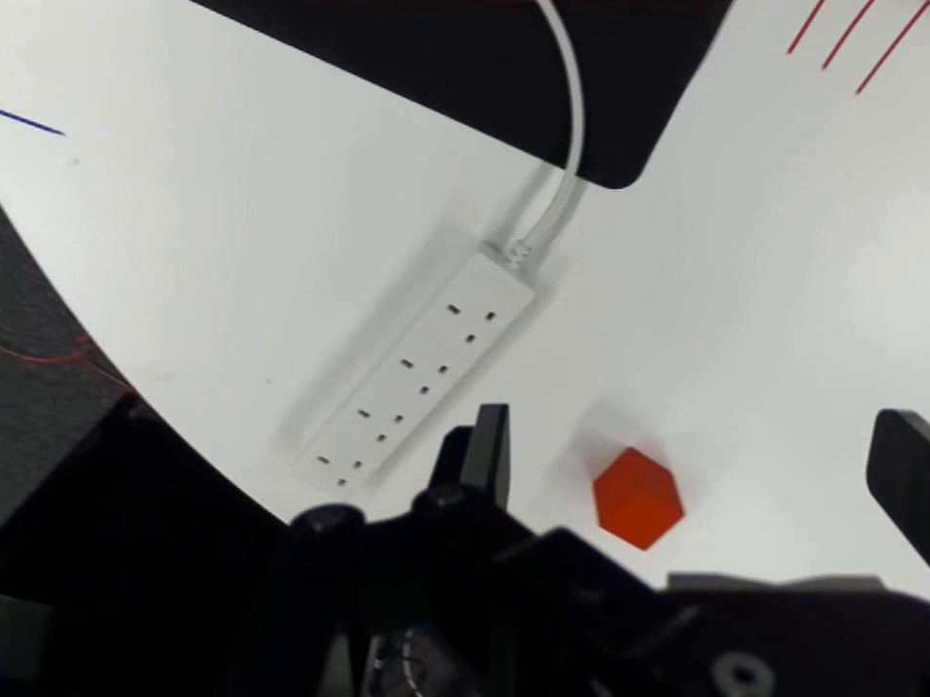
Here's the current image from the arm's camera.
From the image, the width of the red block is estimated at 7 centimetres.
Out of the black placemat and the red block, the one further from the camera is the red block.
